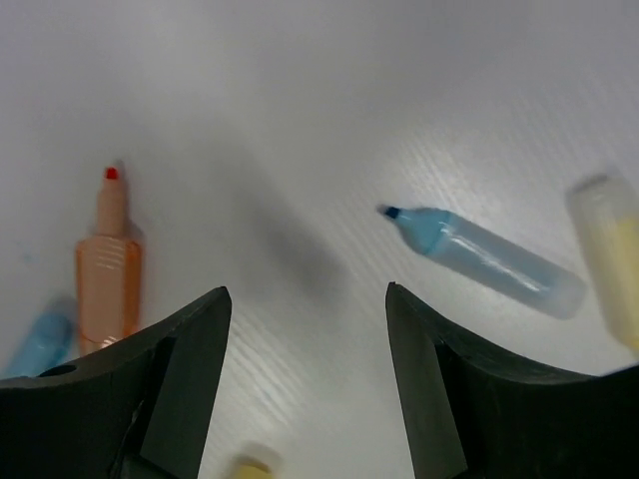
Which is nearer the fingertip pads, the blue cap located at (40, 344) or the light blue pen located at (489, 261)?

the light blue pen

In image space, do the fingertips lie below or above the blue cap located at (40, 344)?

above

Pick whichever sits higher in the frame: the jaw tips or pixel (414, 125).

pixel (414, 125)

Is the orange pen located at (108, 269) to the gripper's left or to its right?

left

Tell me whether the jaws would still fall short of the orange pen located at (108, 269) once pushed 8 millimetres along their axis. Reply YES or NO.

YES

